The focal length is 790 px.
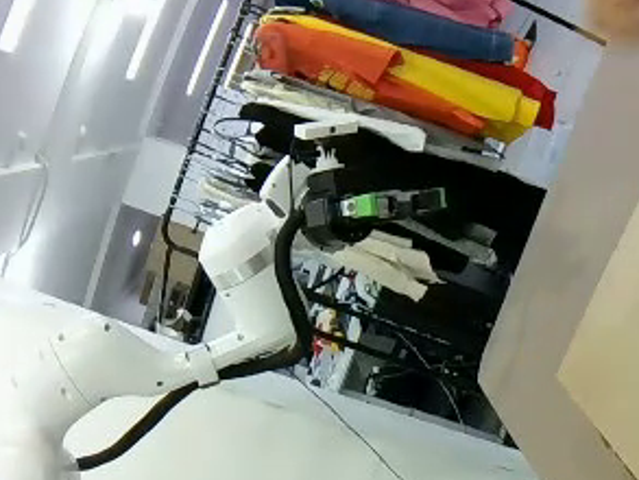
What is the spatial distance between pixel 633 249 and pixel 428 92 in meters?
1.44

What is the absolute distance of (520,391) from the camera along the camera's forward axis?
898mm

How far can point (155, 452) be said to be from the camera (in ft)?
6.52

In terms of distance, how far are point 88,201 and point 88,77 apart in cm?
124.8

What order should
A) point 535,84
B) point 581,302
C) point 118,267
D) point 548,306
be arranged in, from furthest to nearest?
point 118,267 > point 535,84 > point 548,306 > point 581,302

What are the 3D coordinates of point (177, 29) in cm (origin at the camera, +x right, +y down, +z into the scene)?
(-114.8, -165.3, 606.2)

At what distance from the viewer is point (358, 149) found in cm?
208.2

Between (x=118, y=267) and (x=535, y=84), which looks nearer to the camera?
(x=535, y=84)

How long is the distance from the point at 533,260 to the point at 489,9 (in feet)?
3.98

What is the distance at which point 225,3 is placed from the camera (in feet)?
22.96

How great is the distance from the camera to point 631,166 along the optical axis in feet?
2.62

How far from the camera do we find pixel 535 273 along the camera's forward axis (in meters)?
0.98

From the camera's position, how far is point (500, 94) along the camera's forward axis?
1.91 meters

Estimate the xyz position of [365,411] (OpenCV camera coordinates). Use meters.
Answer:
(0.120, 0.466, 2.130)

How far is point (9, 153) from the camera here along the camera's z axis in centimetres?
375.0

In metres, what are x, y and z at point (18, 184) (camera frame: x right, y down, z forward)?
(-1.606, -0.321, 4.019)

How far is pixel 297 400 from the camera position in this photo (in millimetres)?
2048

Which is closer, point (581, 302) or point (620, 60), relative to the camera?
point (581, 302)

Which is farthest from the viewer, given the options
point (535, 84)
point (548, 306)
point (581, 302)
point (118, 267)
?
point (118, 267)

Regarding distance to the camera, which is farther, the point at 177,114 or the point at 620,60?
the point at 177,114

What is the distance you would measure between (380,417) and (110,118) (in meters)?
3.81

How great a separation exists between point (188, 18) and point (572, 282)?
5.92 meters

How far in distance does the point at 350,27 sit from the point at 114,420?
3.821 ft
